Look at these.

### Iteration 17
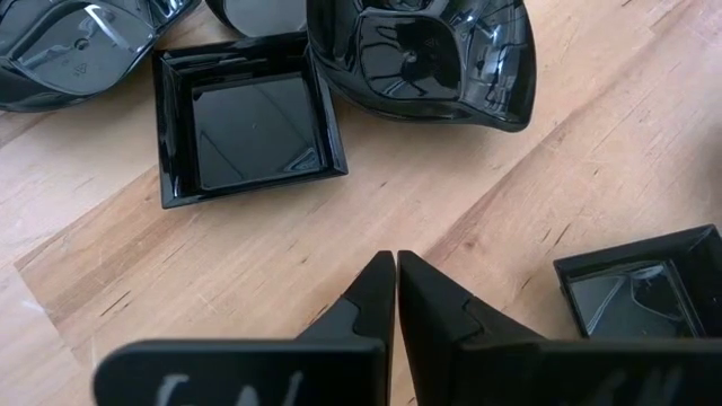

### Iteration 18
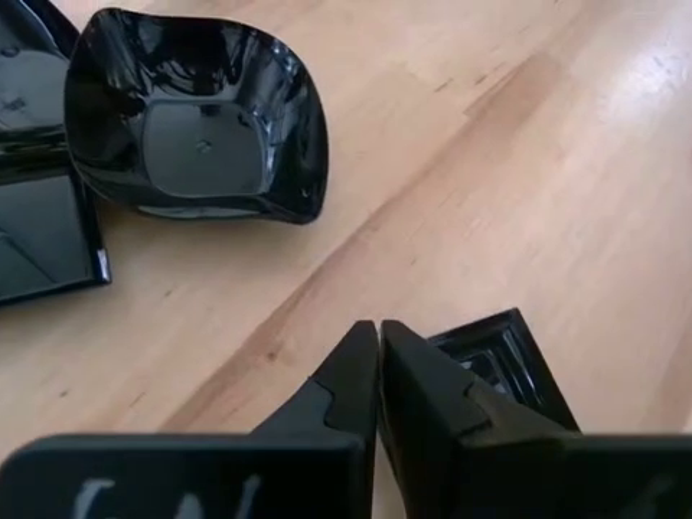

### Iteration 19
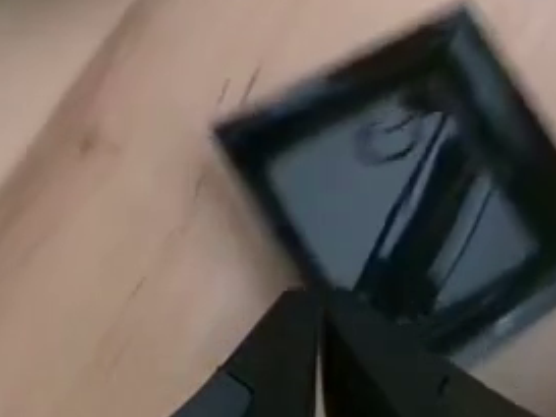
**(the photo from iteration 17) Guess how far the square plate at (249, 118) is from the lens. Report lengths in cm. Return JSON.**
{"answer_cm": 14.5}


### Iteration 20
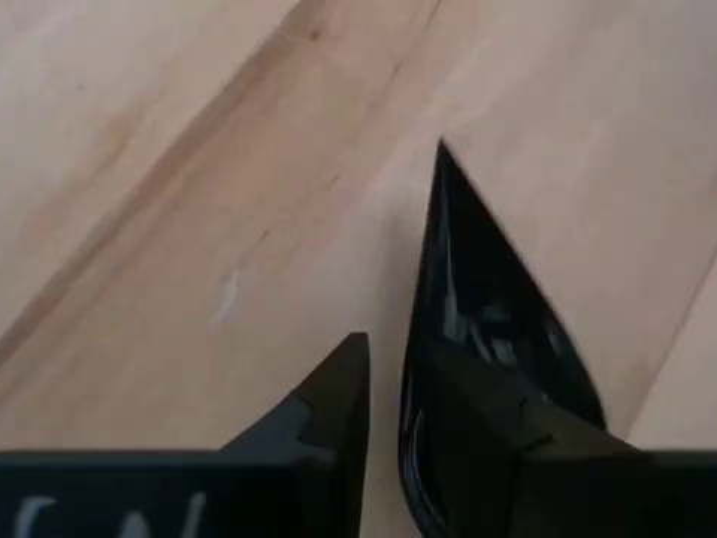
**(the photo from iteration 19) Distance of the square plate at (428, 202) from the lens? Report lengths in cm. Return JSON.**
{"answer_cm": 14.0}

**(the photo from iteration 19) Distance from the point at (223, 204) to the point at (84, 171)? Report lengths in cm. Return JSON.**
{"answer_cm": 2.9}

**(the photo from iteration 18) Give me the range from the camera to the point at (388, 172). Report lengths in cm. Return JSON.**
{"answer_cm": 19.5}

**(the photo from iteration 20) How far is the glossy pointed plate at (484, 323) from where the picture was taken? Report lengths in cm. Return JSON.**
{"answer_cm": 10.8}

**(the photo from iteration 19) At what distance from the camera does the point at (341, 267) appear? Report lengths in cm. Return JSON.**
{"answer_cm": 13.4}

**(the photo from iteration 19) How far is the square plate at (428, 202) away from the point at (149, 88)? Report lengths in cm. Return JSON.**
{"answer_cm": 6.4}

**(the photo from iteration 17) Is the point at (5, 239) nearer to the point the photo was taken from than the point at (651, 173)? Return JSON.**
{"answer": true}

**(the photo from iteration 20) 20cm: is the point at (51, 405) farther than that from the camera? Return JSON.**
{"answer": false}

